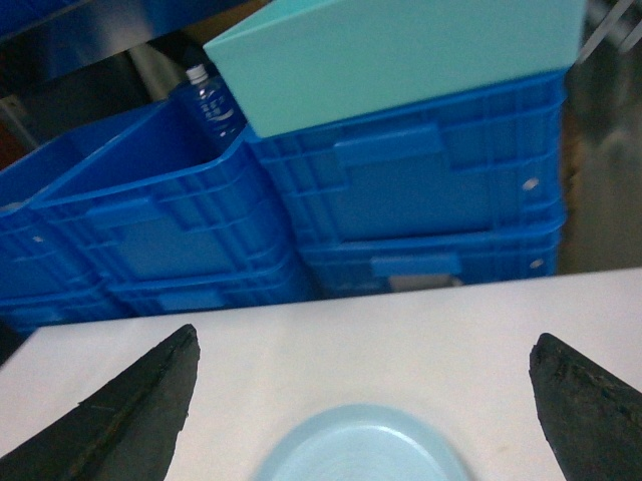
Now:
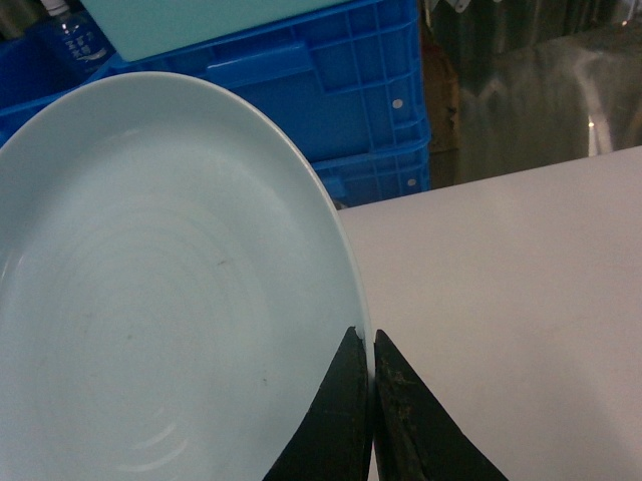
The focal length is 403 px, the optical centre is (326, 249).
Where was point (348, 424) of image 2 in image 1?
on the gripper
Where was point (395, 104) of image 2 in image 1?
[527, 185]
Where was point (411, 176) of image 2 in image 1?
[537, 258]
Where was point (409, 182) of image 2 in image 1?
[533, 264]
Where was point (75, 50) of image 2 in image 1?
[208, 112]
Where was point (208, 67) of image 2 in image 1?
[335, 145]
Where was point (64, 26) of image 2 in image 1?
[202, 92]
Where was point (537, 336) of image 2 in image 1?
out of view
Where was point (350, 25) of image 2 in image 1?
[487, 108]
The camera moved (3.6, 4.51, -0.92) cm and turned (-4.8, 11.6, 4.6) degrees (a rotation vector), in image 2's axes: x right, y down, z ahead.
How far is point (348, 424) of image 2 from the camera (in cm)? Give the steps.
Match in image 1: it moves with the camera, so can't triangulate
Estimated depth ≈ 6.8 cm
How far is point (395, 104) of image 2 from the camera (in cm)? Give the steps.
Match in image 1: (527, 185)
Lens distortion: small
Corrected for the turn = (527, 185) rotated by (4.8, -11.6, -4.6) degrees = (429, 144)
Disparity in y = 144 - 104 = 40 px
Pixels from centre = 144 - 249 = -105 px
Depth = (focal length × move down - pixels from centre × move ahead) / disparity = (403 × 4.51 - (-105) × (-0.92)) / 40 = (1817.53 - 96.6) / 40 = 1720.93 / 40 = 43.0 cm
